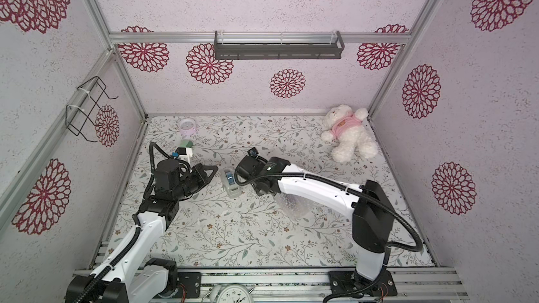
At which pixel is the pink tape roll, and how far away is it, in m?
(188, 128), 1.151 m
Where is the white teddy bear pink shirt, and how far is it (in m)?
(345, 127), 1.070 m
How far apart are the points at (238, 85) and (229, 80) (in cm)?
4.9
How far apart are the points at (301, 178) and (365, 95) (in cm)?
85.4
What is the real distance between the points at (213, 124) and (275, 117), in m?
0.315
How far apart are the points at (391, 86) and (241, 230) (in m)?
0.929
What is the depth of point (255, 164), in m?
0.664
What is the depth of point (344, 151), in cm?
99.9
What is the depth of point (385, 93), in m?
1.143
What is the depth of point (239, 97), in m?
1.203
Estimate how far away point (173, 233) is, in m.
0.862
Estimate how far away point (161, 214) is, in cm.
57.5
